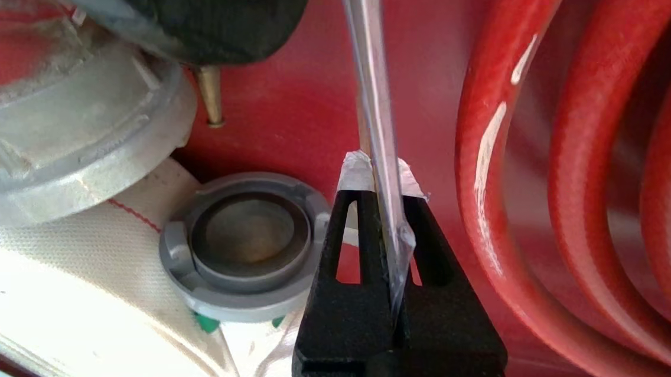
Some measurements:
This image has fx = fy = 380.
1. Determine the distance from the point at column 55, row 15 to the point at column 524, row 293. Report lengths in mm. Answer in JSON.
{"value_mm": 212}
2. How far from the point at column 227, row 162 is the point at column 624, row 23? Report lengths in mm. Answer in JSON.
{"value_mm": 227}
3. Which object lies further away from the lens, the point at column 130, row 281 or the point at column 63, row 341? Answer in JSON.
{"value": "point at column 63, row 341"}
